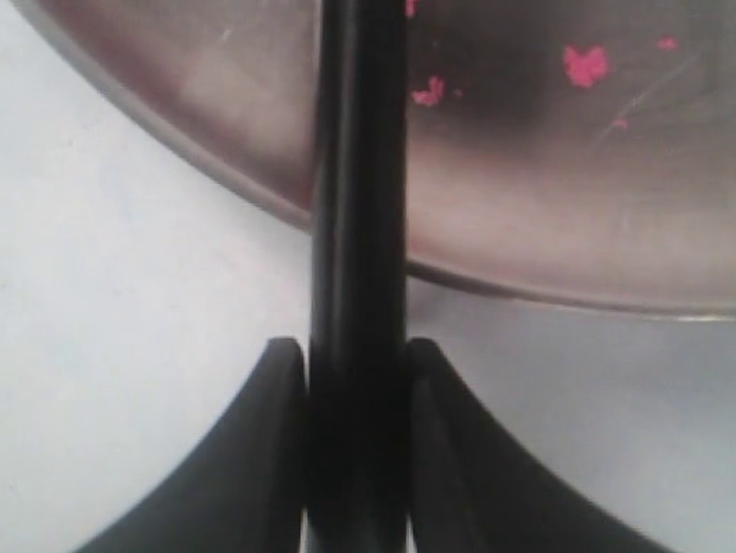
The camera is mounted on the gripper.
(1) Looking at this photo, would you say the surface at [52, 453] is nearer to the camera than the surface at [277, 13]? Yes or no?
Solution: No
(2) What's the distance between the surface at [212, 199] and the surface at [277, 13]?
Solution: About 4.1 centimetres, straight-line.
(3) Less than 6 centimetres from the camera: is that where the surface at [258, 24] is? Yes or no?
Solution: No
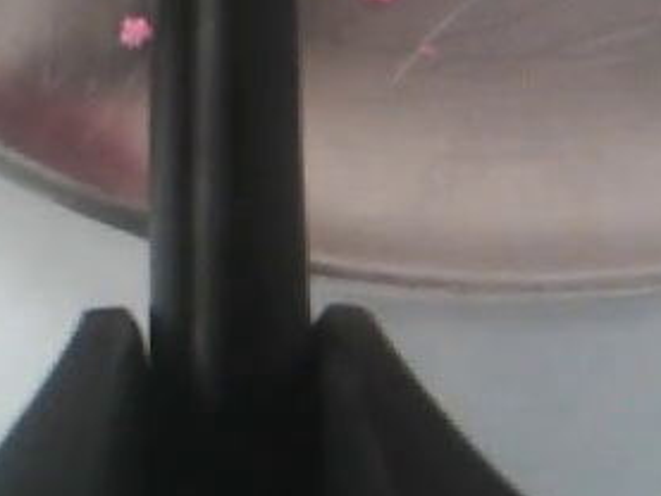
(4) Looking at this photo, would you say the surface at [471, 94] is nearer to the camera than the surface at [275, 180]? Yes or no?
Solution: No
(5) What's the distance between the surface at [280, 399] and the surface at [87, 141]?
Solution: About 5.2 centimetres, straight-line.
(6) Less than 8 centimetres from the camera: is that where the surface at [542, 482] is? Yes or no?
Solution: No
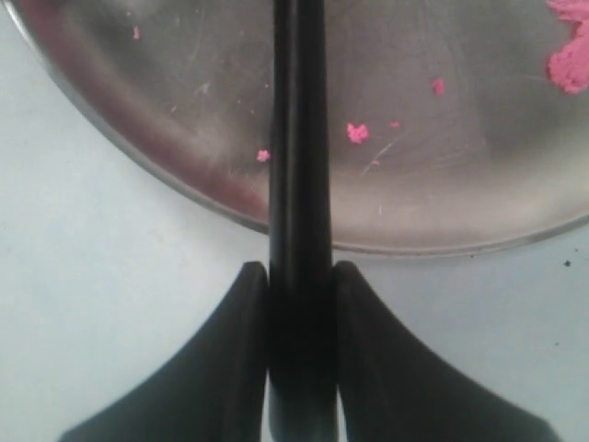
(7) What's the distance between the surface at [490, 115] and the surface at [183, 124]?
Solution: About 10.6 centimetres, straight-line.
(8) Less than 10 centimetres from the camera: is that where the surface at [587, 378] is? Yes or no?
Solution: No
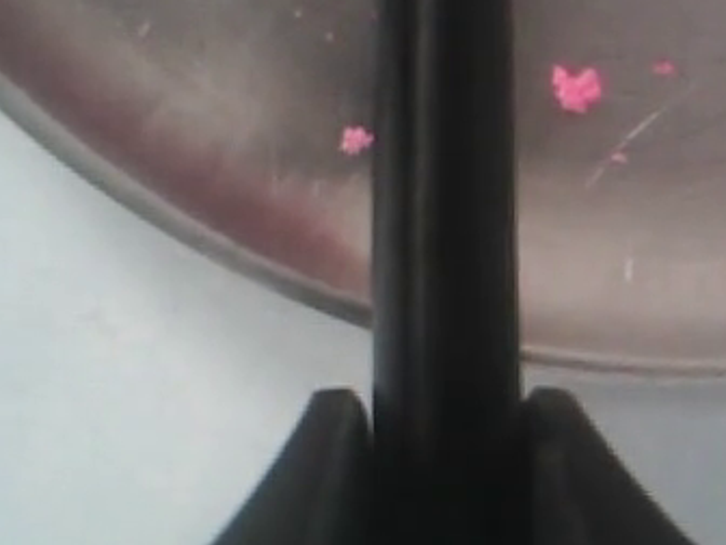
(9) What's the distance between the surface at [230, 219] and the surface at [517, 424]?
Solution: About 6.0 centimetres, straight-line.
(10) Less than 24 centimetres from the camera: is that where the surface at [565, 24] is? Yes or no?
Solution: Yes
